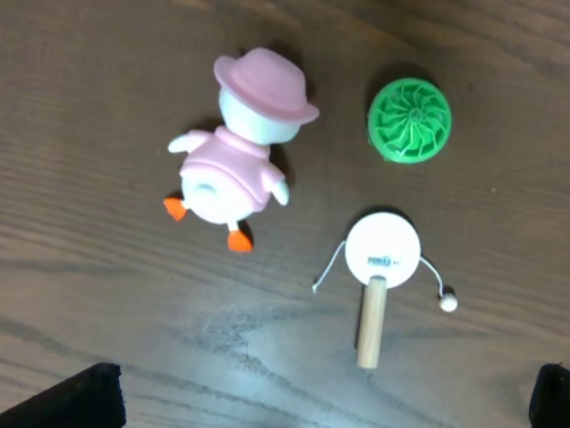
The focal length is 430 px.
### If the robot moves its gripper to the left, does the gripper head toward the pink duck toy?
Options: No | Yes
Yes

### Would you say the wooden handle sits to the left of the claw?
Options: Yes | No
No

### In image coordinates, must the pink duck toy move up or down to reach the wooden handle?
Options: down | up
down

